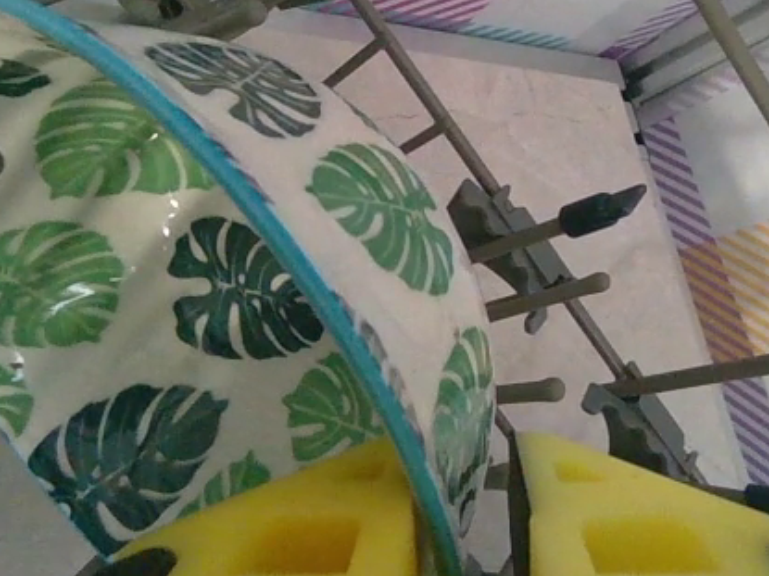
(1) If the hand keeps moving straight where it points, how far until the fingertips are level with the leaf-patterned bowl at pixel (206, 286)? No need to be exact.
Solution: About 5 centimeters.
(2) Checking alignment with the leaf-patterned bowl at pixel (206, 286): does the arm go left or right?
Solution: Should be left.
